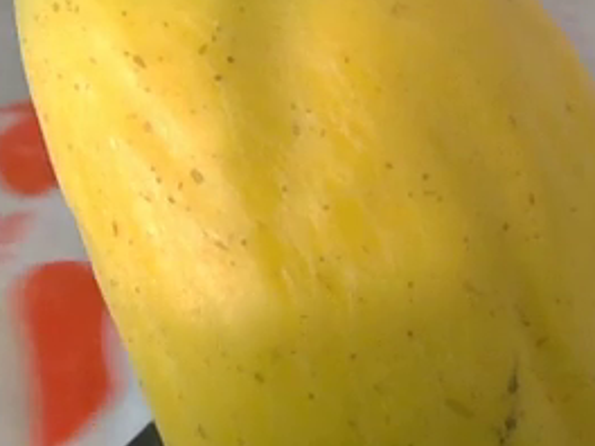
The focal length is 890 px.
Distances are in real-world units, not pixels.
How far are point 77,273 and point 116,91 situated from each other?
22.1 centimetres

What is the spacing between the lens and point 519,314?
7.5 centimetres

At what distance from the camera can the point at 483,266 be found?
7.4 cm

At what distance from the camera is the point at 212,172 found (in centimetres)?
7.3

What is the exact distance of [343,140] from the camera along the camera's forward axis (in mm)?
73

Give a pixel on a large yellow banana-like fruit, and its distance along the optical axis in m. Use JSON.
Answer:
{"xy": [345, 235], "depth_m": 0.072}

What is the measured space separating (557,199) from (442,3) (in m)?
0.021

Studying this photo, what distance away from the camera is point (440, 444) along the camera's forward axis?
0.074 m

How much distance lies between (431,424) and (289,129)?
26 millimetres

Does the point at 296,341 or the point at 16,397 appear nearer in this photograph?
the point at 296,341

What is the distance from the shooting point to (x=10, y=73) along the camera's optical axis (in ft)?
1.828

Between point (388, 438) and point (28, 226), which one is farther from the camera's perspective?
point (28, 226)

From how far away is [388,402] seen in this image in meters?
0.073

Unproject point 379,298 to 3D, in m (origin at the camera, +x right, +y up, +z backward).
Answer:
(0.007, -0.006, -0.072)

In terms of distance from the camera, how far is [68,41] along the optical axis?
0.258 ft

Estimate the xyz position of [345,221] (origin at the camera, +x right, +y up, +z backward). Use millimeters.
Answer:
(4, 0, -72)

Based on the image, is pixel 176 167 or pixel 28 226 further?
pixel 28 226
